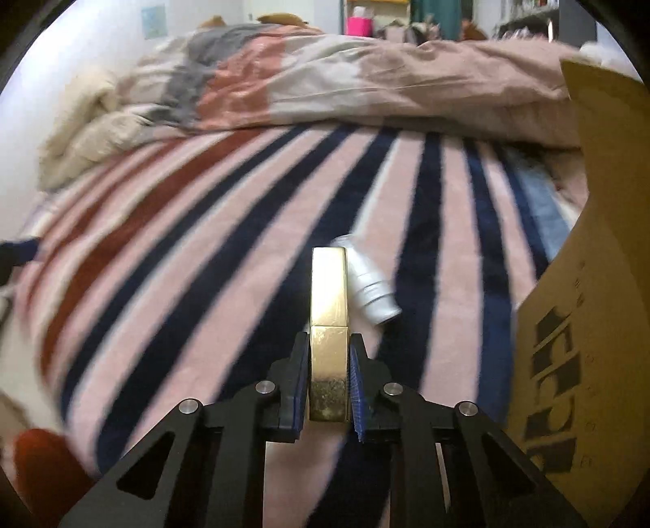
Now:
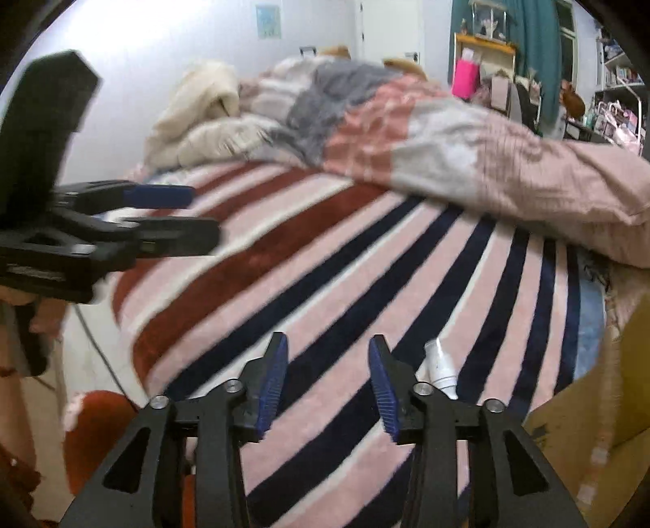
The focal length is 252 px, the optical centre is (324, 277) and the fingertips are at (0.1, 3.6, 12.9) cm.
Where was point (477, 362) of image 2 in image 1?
[414, 260]
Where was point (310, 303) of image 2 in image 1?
[177, 250]
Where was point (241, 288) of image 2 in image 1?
[111, 261]
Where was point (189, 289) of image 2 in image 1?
[69, 281]
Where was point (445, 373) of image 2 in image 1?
[370, 279]
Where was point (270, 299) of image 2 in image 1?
[138, 261]
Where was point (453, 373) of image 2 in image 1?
[383, 278]
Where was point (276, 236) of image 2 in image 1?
[148, 201]
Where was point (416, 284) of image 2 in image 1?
[304, 194]
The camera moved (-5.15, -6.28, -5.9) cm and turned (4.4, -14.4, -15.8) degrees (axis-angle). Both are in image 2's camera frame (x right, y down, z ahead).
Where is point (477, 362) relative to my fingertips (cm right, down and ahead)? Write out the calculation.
In image 1: (414, 260)
Lens distortion: too large to triangulate
Estimated depth ≈ 21.3 cm
Right of the camera ≈ 15.7 cm
Down from the camera ≈ 8.8 cm
From the fingertips = (right, down, depth) − fingertips = (15.7, 8.8, 21.3) − (0.1, 3.6, 12.9) = (15.6, 5.2, 8.4) cm
Between the fingers? no
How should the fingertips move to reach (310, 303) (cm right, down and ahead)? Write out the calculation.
In image 1: (177, 250)
Lens distortion: too large to triangulate
Estimated depth ≈ 27.5 cm
Right of the camera = (x − centre x) × depth ÷ focal length = (310 − 324) × 27.5 ÷ 252 = -1.5 cm
Down from the camera = (y − centre y) × depth ÷ focal length = (303 − 277) × 27.5 ÷ 252 = 2.8 cm
From the fingertips = (right, down, depth) − fingertips = (-1.5, 2.8, 27.5) − (0.1, 3.6, 12.9) = (-1.6, -0.8, 14.6) cm
Between the fingers? no
